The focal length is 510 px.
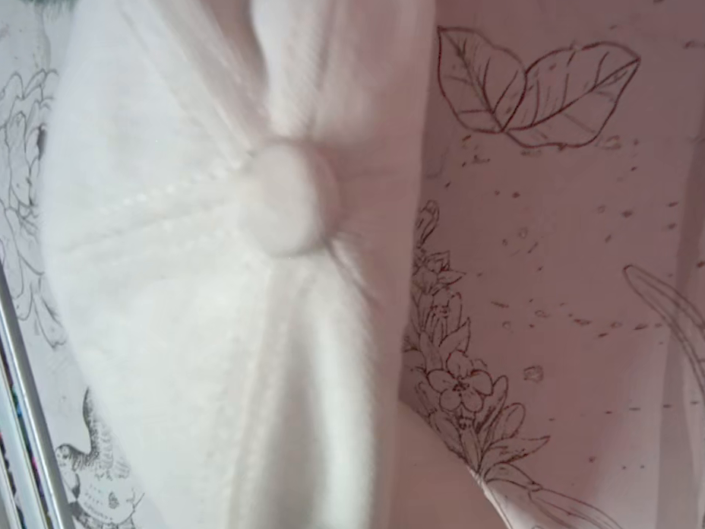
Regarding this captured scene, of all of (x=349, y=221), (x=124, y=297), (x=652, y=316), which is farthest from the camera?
(x=652, y=316)

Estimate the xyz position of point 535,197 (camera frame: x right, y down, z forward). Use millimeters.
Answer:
(59, -20, 159)

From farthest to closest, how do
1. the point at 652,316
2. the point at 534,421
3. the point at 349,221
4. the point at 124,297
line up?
the point at 534,421 → the point at 652,316 → the point at 124,297 → the point at 349,221

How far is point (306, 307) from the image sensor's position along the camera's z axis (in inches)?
3.76

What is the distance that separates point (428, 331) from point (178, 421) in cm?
9.5

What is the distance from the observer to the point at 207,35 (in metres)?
0.101

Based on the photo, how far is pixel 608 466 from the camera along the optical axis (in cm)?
14.8

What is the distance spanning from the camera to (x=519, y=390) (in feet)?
0.535

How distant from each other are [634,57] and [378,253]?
4.11 inches

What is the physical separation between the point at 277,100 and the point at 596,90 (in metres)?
0.103

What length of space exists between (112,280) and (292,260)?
0.046 m

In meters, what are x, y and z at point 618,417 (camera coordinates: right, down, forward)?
(0.082, 0.044, 0.146)

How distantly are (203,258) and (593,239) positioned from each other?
0.112 m

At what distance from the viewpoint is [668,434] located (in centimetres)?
13.8

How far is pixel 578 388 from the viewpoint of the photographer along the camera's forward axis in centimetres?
15.2

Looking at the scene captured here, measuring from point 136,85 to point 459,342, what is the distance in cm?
11.8

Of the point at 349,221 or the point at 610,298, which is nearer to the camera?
the point at 349,221

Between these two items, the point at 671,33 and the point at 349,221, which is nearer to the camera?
the point at 349,221

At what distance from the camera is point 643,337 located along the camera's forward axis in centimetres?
14.2

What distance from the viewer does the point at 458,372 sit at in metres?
0.175

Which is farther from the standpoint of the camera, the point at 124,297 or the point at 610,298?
the point at 610,298

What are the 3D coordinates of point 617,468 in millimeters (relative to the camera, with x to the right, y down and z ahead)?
(83, 59, 146)

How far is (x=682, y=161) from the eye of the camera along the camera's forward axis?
0.443 ft
